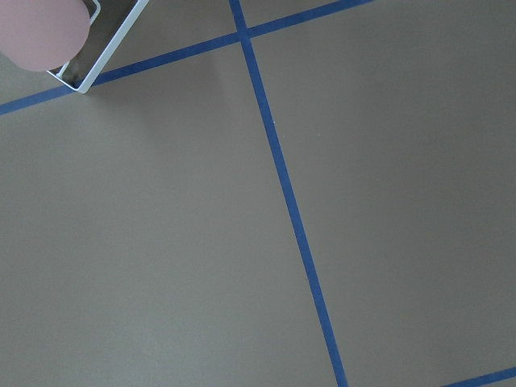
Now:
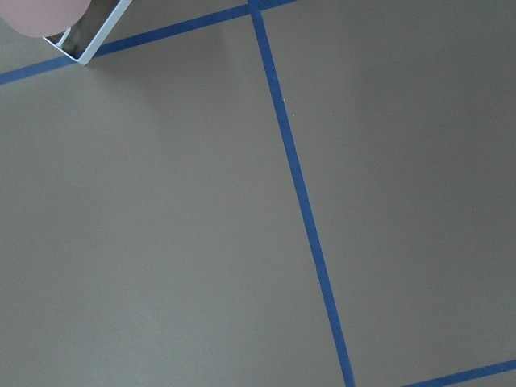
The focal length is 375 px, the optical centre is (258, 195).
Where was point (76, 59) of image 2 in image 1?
[76, 88]
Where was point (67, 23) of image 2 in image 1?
[66, 58]
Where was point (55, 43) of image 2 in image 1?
[55, 74]
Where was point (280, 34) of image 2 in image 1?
[269, 59]
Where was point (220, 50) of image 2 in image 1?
[212, 76]
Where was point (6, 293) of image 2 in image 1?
[10, 314]
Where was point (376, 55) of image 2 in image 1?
[361, 77]
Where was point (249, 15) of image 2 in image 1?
[239, 42]
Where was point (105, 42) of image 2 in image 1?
[103, 71]
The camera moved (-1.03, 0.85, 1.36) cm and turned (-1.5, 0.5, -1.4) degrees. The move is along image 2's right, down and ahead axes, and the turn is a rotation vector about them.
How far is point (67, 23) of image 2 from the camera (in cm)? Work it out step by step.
In image 1: (66, 58)
Lens distortion: small
Corrected for the turn = (66, 58) rotated by (1.5, -0.5, 1.4) degrees = (63, 41)
Parallax in y = 41 − 23 = 18 px
Pixels from centre = 41 − 195 = -154 px
Depth = (focal length × move down − pixels from centre × move ahead) / parallax = (375 × 0.85 − (-154) × 1.36) / 18 = (318.75 − (-209.44)) / 18 = 528.19 / 18 = 29.3 cm
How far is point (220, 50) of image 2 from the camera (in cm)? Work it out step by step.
In image 1: (212, 76)
Lens distortion: small
Corrected for the turn = (212, 76) rotated by (1.5, -0.5, 1.4) degrees = (211, 64)
Parallax in y = 64 − 50 = 14 px
Pixels from centre = 64 − 195 = -131 px
Depth = (focal length × move down − pixels from centre × move ahead) / parallax = (375 × 0.85 − (-131) × 1.36) / 14 = (318.75 − (-178.16)) / 14 = 496.91 / 14 = 35.5 cm
